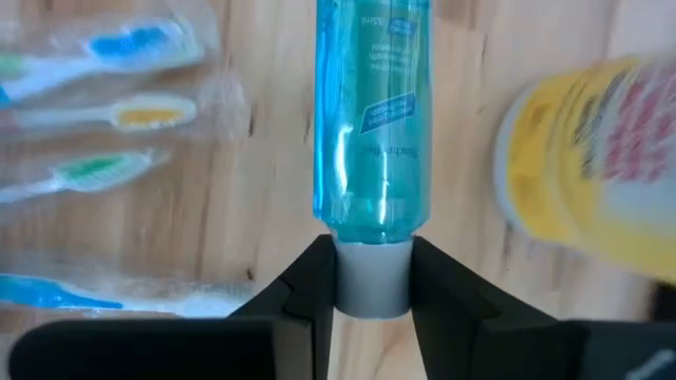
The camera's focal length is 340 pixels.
<question>Up-down offset from the TCP line to the teal toothpaste tube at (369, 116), per the wrist camera?</question>
<answer>Up by 43 mm.</answer>
<question>Tell me the sideways offset of the teal toothpaste tube relative to the end effector.</question>
<answer>Left by 3 mm.</answer>
